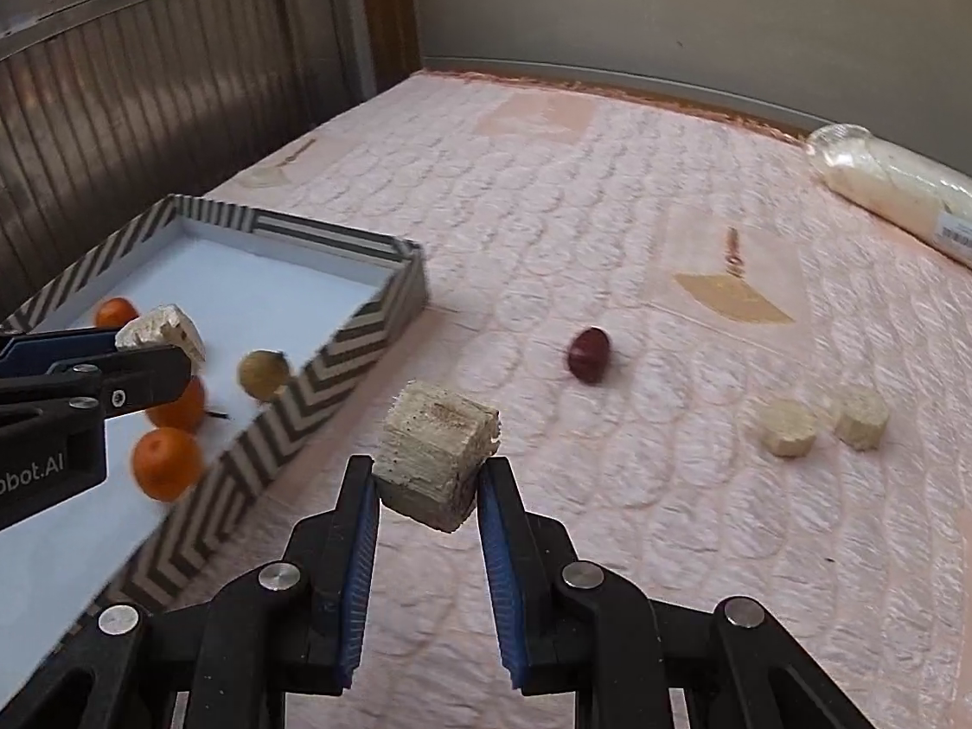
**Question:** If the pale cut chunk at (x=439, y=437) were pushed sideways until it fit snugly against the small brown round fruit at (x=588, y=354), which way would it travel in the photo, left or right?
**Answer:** Right.

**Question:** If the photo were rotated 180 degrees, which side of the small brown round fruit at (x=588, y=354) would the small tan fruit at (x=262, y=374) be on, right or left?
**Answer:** Right.

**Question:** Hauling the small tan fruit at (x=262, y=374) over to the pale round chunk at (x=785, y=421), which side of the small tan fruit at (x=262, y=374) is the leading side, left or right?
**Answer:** Right.

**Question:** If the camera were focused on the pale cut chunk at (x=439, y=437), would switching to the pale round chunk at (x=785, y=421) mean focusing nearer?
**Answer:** No.

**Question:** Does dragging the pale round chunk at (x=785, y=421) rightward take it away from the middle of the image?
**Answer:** Yes.

